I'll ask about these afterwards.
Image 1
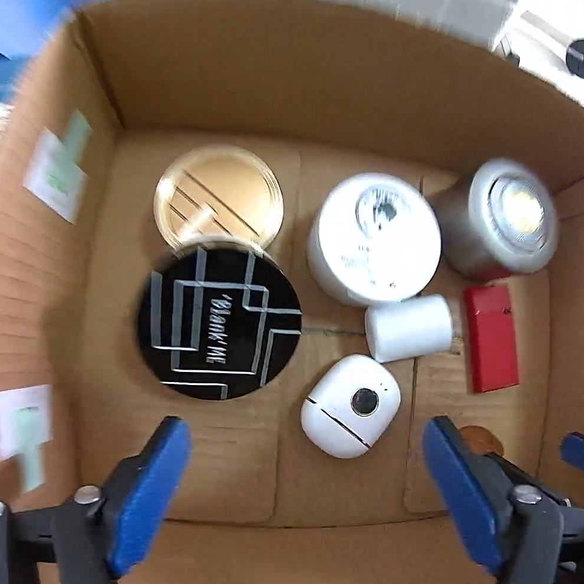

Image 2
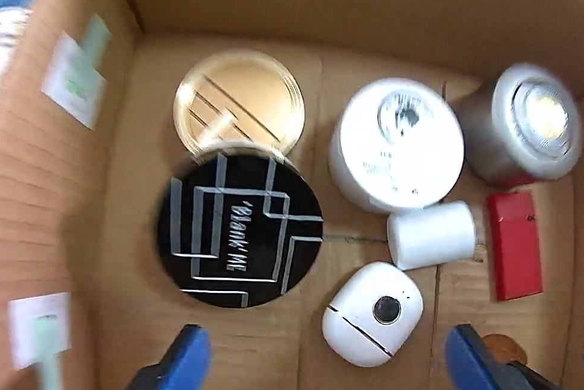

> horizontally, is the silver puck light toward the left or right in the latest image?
Right.
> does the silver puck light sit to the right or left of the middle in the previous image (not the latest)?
Right.
